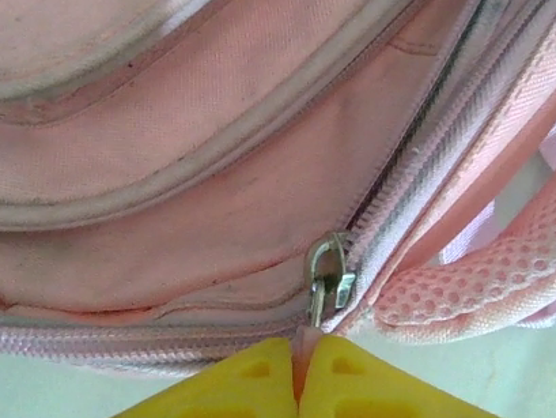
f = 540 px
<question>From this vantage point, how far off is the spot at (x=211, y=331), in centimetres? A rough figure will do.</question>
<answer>about 10 cm</answer>
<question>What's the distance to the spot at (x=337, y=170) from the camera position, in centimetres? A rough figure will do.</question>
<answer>about 11 cm</answer>
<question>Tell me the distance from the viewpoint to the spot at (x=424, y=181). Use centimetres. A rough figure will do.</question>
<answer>about 9 cm</answer>
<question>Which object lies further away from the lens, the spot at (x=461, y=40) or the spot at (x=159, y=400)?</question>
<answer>the spot at (x=461, y=40)</answer>
